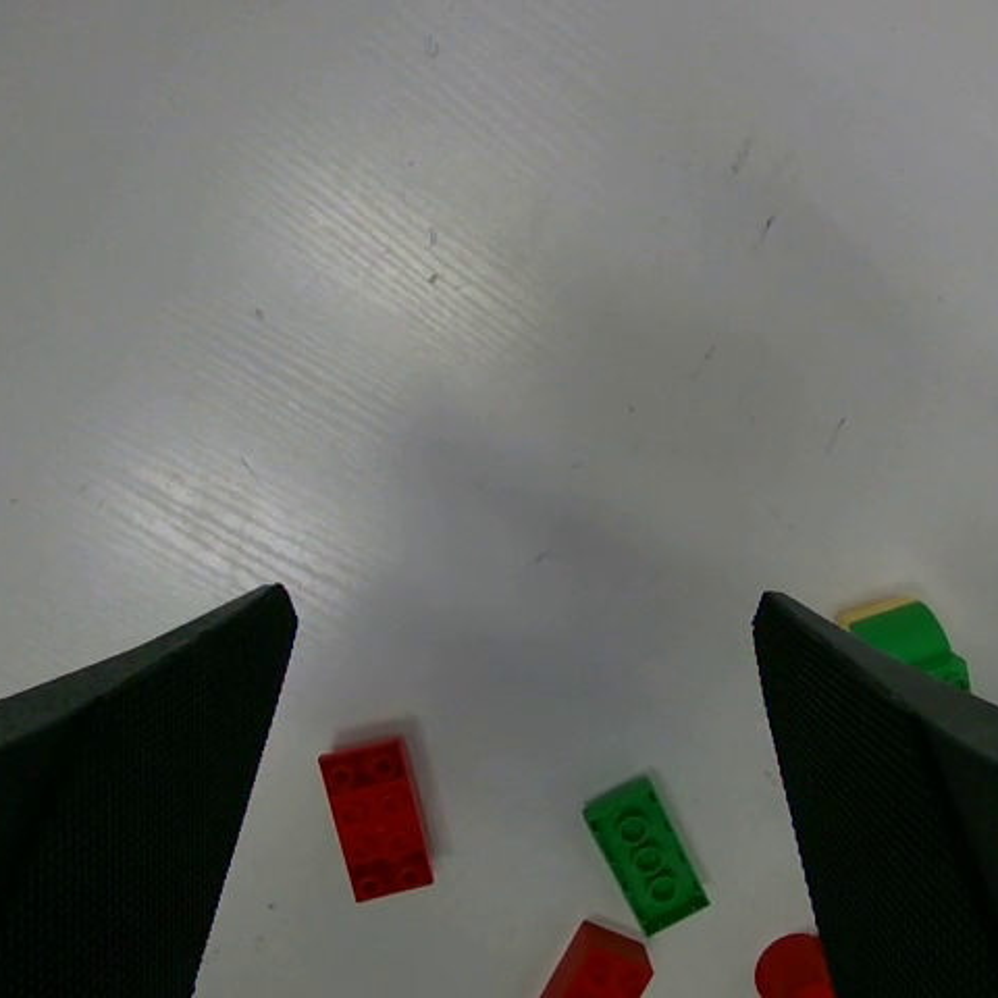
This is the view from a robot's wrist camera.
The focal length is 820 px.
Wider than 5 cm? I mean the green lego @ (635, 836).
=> No.
